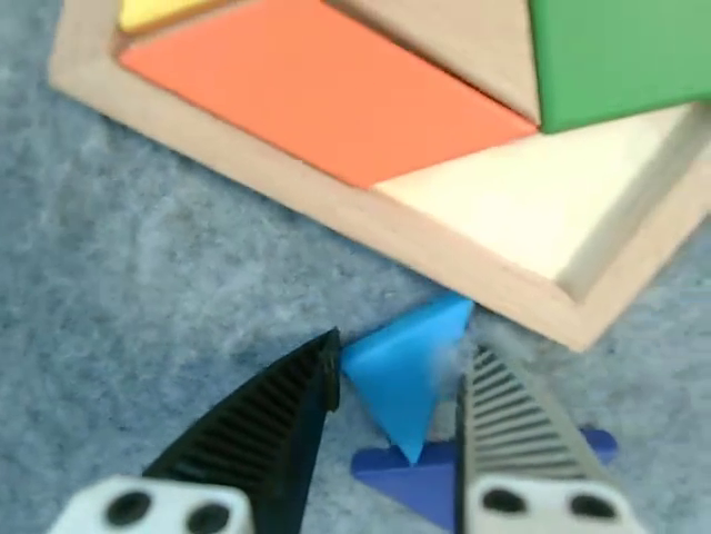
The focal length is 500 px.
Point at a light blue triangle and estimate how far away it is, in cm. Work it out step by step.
Position in the image: (402, 373)
Endpoints: (347, 346), (436, 379)
Size in the image = sqrt((436 - 347)^2 + (379 - 346)^2) = 95 px
Actual size: about 2.1 cm
Distance from the camera = focal length * actual size / size in the image = 500 * 2.1 / 95 = 11.1 cm
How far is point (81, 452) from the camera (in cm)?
13.9
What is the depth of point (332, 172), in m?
0.095
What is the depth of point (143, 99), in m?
0.091
